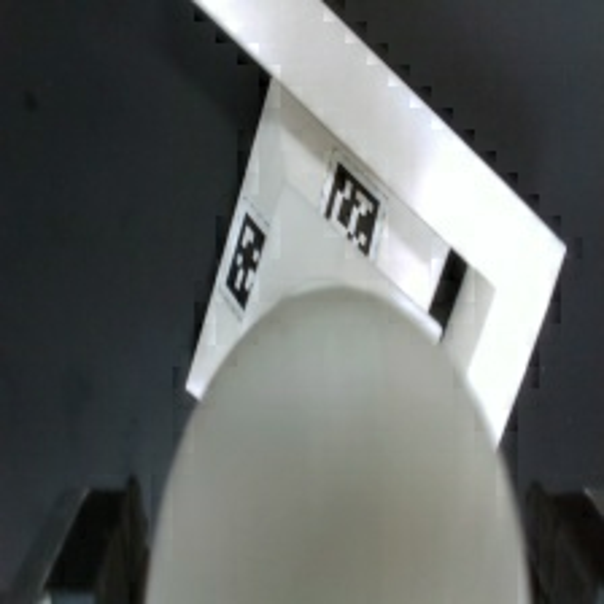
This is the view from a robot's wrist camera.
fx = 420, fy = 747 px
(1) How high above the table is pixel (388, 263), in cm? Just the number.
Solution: 1.6
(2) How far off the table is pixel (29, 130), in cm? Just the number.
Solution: 0.0
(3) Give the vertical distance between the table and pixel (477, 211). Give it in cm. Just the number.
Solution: 3.1
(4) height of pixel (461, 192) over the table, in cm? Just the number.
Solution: 3.1
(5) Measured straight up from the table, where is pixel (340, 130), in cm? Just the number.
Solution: 3.1
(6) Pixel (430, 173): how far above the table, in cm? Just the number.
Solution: 3.1
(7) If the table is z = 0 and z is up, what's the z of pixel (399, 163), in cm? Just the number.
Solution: 3.1
